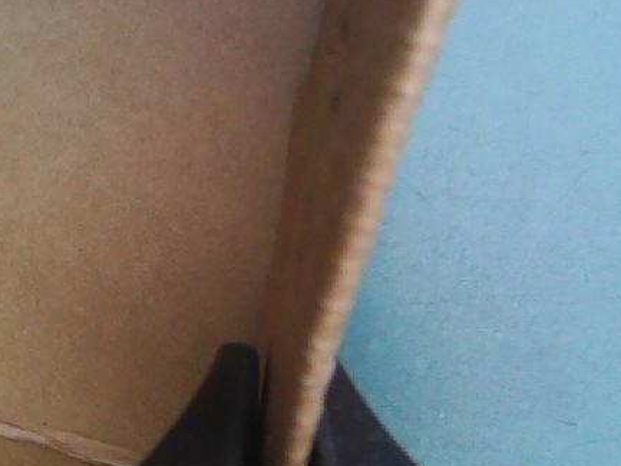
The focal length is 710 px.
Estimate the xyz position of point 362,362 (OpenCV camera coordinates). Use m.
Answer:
(0.023, 0.058, 0.321)

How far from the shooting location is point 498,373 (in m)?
0.323

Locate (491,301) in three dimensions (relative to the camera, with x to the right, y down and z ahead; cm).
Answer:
(8.1, 3.1, 32.5)

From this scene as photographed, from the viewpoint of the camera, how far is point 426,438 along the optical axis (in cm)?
31.2

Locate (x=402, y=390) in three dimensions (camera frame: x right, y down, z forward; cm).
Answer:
(4.0, 6.9, 31.6)

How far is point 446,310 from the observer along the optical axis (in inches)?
12.69

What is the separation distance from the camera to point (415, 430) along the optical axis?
1.025 ft

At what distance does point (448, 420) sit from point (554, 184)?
11.7 centimetres

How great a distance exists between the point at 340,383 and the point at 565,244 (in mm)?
252

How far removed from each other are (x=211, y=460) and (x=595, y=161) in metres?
0.291

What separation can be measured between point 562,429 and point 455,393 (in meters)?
0.051

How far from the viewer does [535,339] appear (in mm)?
327

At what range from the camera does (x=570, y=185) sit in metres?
0.331

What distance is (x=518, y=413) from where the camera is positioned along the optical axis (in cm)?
32.3

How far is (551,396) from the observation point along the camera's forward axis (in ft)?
1.068

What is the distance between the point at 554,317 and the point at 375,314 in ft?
0.262

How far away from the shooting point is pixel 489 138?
1.069ft
